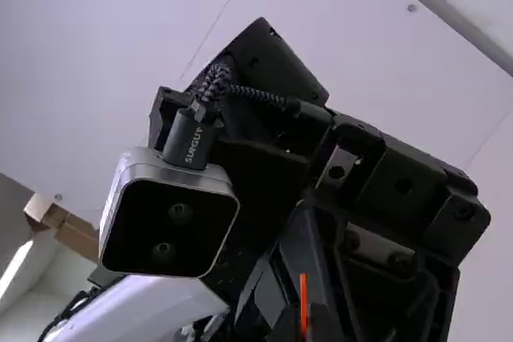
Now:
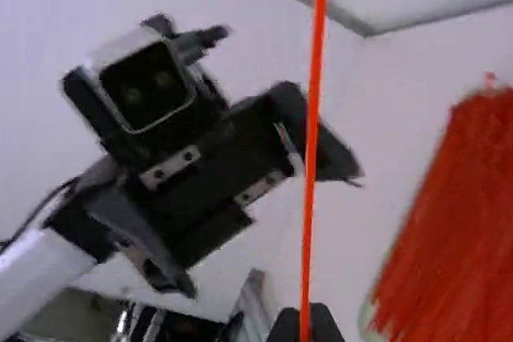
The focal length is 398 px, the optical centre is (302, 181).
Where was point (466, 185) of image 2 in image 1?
out of view
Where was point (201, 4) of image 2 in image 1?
[362, 25]
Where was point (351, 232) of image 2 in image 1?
[479, 304]
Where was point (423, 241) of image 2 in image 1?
out of view
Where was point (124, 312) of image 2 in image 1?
hidden
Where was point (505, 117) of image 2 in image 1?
out of view
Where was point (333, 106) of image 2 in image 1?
[471, 154]
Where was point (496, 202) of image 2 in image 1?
out of view
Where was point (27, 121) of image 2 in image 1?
hidden
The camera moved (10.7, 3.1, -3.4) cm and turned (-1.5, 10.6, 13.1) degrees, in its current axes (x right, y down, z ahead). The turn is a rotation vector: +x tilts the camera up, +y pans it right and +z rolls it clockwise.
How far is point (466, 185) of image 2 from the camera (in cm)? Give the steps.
Match in image 1: out of view, so can't triangulate
Depth by eye ~ 47.9 cm
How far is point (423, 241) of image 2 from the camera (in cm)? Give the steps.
Match in image 1: out of view, so can't triangulate
Depth by eye ~ 51.8 cm
